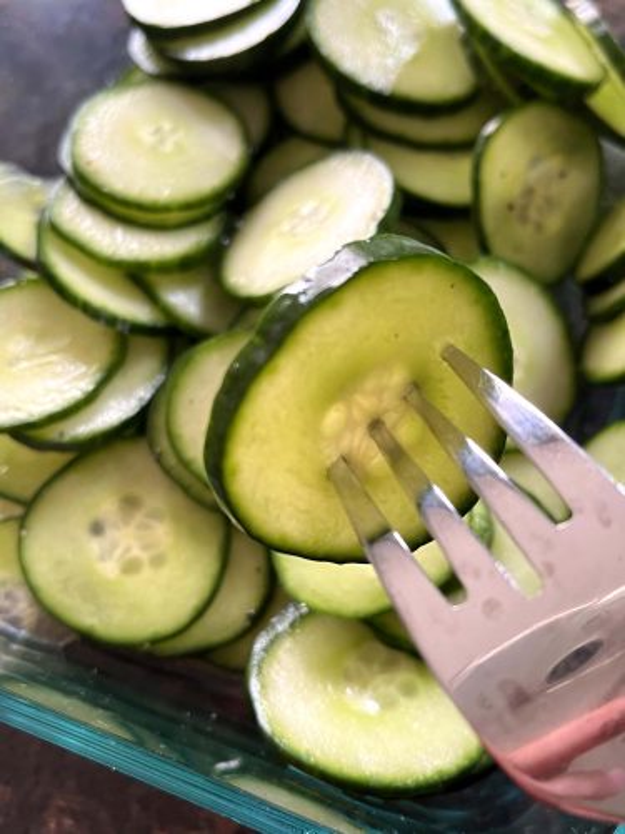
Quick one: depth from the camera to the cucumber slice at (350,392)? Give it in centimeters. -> About 22.3 centimeters
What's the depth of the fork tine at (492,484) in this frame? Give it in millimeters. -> About 217 millimeters
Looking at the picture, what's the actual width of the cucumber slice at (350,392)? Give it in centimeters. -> About 4.5 centimeters
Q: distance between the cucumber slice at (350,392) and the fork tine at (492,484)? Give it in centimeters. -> About 2.3 centimeters
